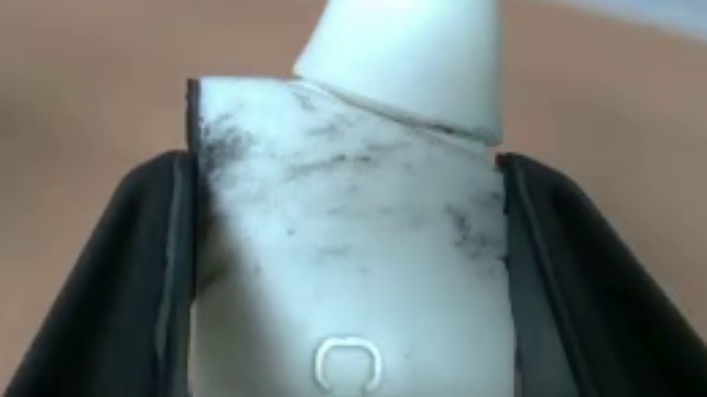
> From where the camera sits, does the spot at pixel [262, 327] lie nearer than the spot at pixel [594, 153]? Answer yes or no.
Yes.
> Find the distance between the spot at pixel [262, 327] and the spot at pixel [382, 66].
Estimated: 39 millimeters.
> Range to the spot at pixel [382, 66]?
123 millimeters or so.
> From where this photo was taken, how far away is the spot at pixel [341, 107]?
124 millimeters.
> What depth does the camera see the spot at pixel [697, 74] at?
Roughly 698 millimeters from the viewpoint.
